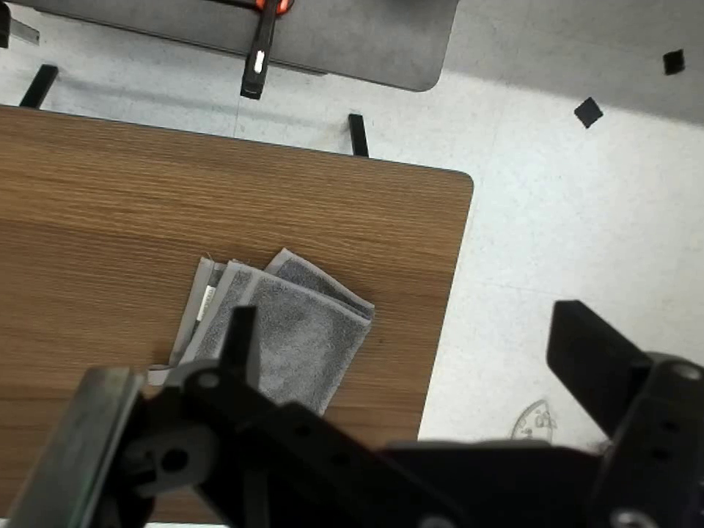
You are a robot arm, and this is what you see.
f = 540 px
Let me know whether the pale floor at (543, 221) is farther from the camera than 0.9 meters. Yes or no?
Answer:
yes
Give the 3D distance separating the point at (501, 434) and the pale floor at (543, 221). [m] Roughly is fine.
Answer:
0.6 meters
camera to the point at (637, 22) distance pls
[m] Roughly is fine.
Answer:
1.3 meters
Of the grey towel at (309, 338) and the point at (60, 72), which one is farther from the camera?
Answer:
the point at (60, 72)
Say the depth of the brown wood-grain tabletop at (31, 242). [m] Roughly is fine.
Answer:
0.5 meters
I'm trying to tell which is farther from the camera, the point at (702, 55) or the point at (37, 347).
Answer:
the point at (702, 55)
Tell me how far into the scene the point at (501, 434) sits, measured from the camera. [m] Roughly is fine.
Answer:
1.5 meters
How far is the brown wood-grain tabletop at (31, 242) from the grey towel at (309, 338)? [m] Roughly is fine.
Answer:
0.3 meters
